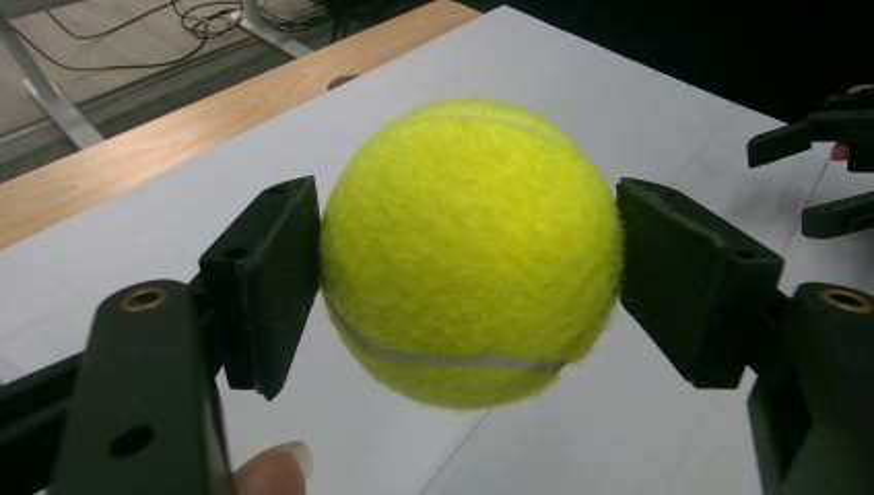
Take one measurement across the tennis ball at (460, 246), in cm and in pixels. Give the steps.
Real size ≈ 5.3 cm
Endpoints: (361, 147), (574, 360)
Apparent size = √((574 - 361)² + (360 - 147)²) = 301 px
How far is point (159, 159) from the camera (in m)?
0.388
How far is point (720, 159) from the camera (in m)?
0.408
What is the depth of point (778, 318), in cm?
7.3
